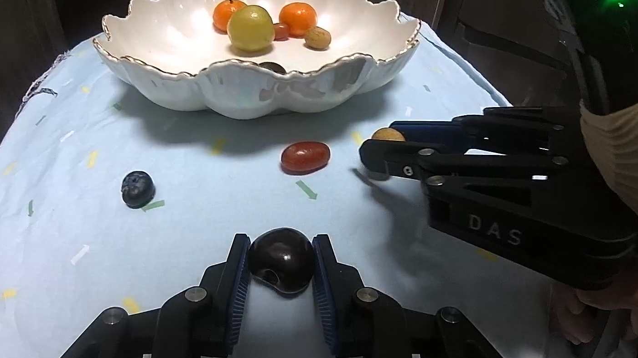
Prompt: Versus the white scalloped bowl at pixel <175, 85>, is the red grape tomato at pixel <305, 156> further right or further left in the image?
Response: Right

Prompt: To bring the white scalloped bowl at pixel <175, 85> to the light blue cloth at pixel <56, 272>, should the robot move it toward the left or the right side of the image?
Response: Left

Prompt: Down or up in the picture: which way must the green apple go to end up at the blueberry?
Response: Down

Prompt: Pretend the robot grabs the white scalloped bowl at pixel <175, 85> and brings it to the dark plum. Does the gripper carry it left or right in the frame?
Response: Right

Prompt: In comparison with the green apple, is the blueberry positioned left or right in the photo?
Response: Left

